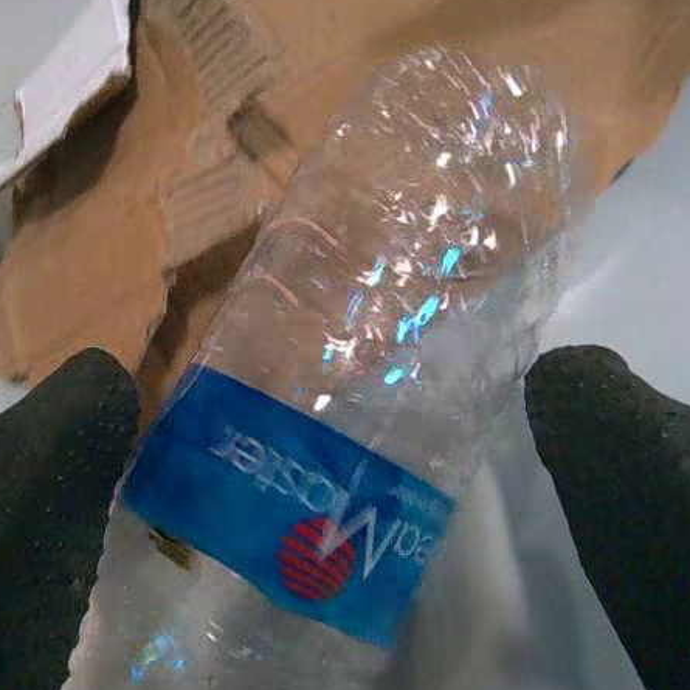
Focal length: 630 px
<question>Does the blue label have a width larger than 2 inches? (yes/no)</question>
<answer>No</answer>
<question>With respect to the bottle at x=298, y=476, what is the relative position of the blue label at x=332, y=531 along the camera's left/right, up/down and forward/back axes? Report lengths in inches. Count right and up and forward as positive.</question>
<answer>[0.2, -0.3, 0.1]</answer>
